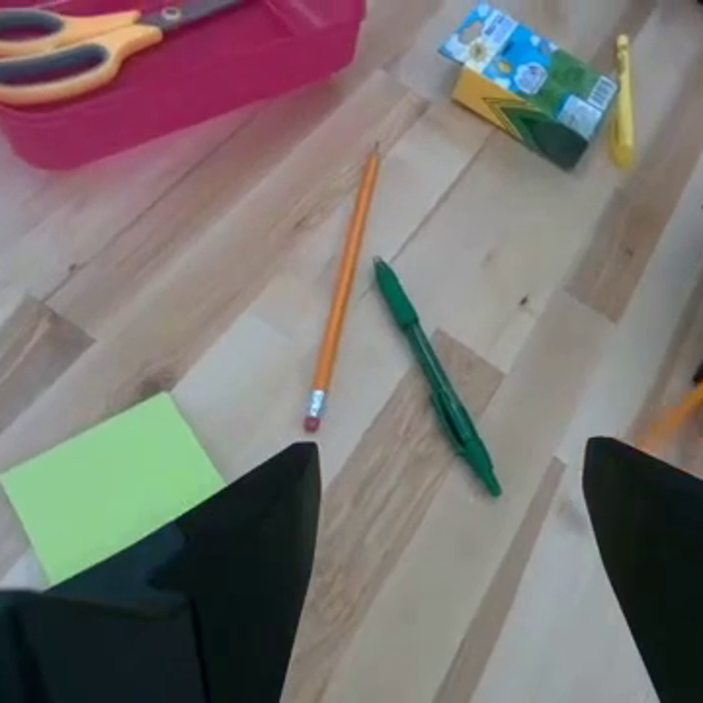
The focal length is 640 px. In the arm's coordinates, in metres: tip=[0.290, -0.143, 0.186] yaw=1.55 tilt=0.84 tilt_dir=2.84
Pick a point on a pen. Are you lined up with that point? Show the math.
Pen: at (452, 413)
Spot straight below the gripper: (286, 587)
Offset right in the picture: about 0.079 m
Offset up in the picture: about 0.088 m
Picture right, in the arm's axes = (cos(yaw), sin(yaw)) = (cos(1.55), sin(1.55)) = (0.021, 1.000)
Picture up, in the arm's axes = (-sin(yaw), cos(yaw)) = (-1.000, 0.021)
Move = offset right * picture right + offset up * picture up = 0.079 * (0.021, 1.000) + 0.088 * (-1.000, 0.021) = (-0.086, 0.081) m
New position = tip + move = (0.290, -0.143) + (-0.086, 0.081) = (0.204, -0.062) m
Distance to move = sqrt((-0.086)^2 + 0.081^2) = 0.118 m
Lined up (within 0.02 m)? 0.118 >= 0.02, so no
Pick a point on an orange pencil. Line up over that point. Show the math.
Orange pencil: at (321, 381)
Spot straight below the gripper: (286, 587)
Offset right in the picture: about 0.010 m
Offset up in the picture: about 0.099 m
Picture right, in the arm's axes = (cos(yaw), sin(yaw)) = (cos(1.55), sin(1.55)) = (0.021, 1.000)
Picture up, in the arm's axes = (-sin(yaw), cos(yaw)) = (-1.000, 0.021)
Move = offset right * picture right + offset up * picture up = 0.010 * (0.021, 1.000) + 0.099 * (-1.000, 0.021) = (-0.099, 0.012) m
New position = tip + move = (0.290, -0.143) + (-0.099, 0.012) = (0.191, -0.131) m
Distance to move = sqrt((-0.099)^2 + 0.012^2) = 0.100 m
Already lined up (within 0.02 m)? 0.100 >= 0.02, so no
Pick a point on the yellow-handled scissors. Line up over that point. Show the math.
Yellow-handled scissors: at (57, 51)
Spot straight below the gripper: (286, 587)
Offset right in the picture: about -0.151 m
Offset up in the picture: about 0.280 m
Picture right, in the arm's axes = (cos(yaw), sin(yaw)) = (cos(1.55), sin(1.55)) = (0.021, 1.000)
Picture up, in the arm's axes = (-sin(yaw), cos(yaw)) = (-1.000, 0.021)
Move = offset right * picture right + offset up * picture up = -0.151 * (0.021, 1.000) + 0.280 * (-1.000, 0.021) = (-0.283, -0.145) m
New position = tip + move = (0.290, -0.143) + (-0.283, -0.145) = (0.007, -0.288) m
Distance to move = sqrt((-0.283)^2 + (-0.145)^2) = 0.318 m
Already lined up (within 0.02 m)? 0.318 >= 0.02, so no
